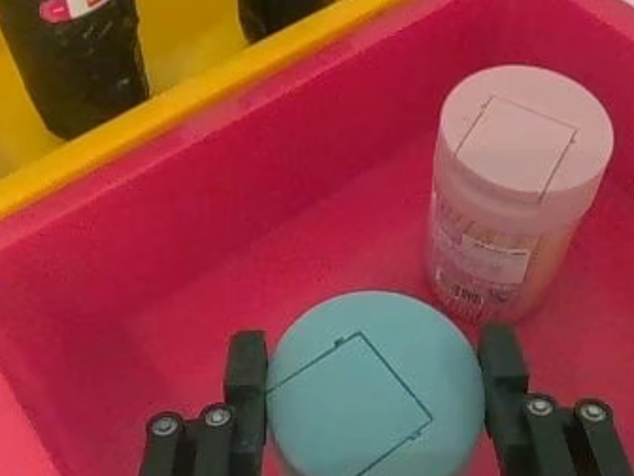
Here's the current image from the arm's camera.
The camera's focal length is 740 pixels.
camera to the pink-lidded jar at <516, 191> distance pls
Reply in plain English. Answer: It's 0.197 m away.
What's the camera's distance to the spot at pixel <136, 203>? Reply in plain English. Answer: The depth is 0.227 m.
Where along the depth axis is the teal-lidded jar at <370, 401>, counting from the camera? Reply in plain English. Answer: Around 0.157 m.
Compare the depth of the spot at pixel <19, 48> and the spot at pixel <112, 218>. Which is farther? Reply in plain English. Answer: The spot at pixel <19, 48> is farther.
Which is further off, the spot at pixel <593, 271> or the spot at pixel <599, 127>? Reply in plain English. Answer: The spot at pixel <593, 271>, by depth.
